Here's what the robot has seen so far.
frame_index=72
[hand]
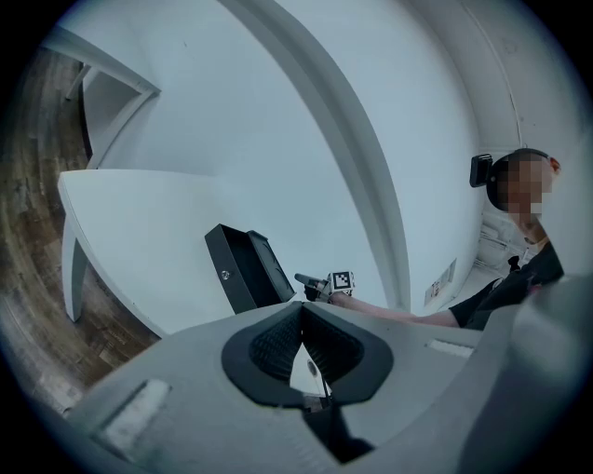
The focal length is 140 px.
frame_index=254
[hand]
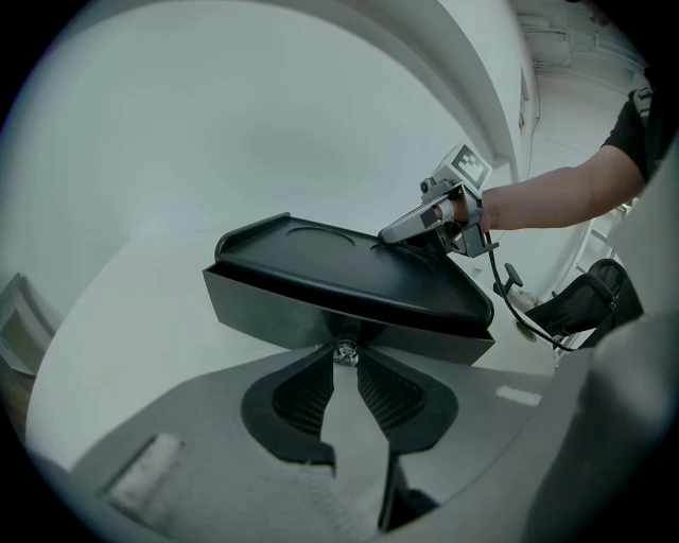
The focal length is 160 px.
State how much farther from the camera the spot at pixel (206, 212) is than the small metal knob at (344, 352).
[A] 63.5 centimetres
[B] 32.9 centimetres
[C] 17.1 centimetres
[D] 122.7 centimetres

C

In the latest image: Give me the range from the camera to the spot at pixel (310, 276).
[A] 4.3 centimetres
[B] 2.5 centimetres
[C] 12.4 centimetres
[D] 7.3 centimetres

C

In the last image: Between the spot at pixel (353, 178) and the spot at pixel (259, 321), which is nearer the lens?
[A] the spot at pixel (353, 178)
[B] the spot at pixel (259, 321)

B

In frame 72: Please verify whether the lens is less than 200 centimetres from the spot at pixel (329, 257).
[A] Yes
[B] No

A

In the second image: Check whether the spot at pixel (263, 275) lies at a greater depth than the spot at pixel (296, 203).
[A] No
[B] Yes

A

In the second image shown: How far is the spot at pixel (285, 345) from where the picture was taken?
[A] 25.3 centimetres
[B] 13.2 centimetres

B

